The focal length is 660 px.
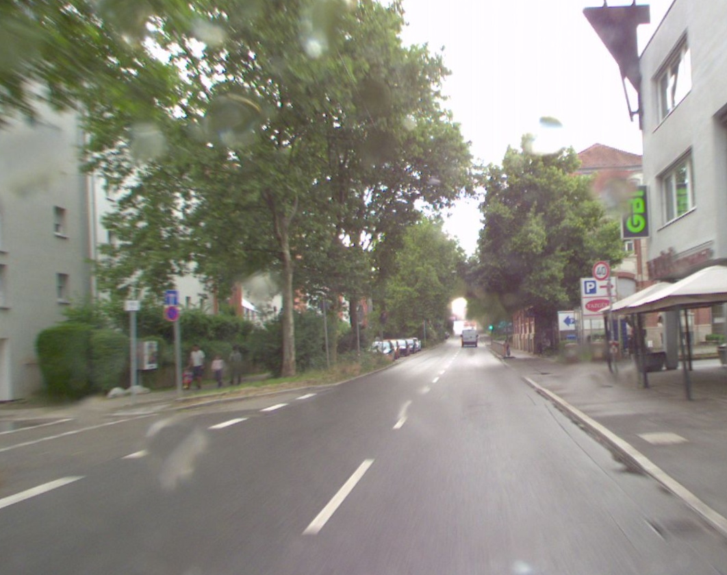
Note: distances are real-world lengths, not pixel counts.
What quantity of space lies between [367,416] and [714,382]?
8.58 meters

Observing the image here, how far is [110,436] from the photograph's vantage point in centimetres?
1240

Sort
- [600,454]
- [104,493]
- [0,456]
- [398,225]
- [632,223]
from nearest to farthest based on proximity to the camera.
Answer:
[104,493] → [600,454] → [0,456] → [632,223] → [398,225]

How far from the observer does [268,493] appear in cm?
668

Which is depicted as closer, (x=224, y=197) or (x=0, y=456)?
(x=0, y=456)

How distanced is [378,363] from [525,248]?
10.5 meters

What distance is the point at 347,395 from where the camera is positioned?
719 inches

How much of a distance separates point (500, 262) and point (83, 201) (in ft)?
71.0

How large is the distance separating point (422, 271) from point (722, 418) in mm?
66290

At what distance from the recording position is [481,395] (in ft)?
54.8

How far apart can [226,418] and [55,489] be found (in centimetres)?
644

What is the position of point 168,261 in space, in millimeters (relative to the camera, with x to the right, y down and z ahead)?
(-6120, -781, 22926)

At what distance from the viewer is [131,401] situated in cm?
2138

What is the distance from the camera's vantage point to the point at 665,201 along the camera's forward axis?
819 inches

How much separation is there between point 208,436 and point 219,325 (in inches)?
1043

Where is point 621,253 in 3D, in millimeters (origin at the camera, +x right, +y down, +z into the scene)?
(14861, -1939, 36497)

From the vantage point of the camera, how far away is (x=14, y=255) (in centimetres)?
2639

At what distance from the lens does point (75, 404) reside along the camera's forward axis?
69.7 ft

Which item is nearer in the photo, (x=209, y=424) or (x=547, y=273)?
(x=209, y=424)

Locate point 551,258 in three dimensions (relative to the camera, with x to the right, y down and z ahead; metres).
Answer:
(11.04, -1.67, 37.57)

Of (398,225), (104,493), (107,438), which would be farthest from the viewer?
(398,225)

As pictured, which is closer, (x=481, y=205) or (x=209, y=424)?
(x=209, y=424)

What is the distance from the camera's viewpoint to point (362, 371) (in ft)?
96.5
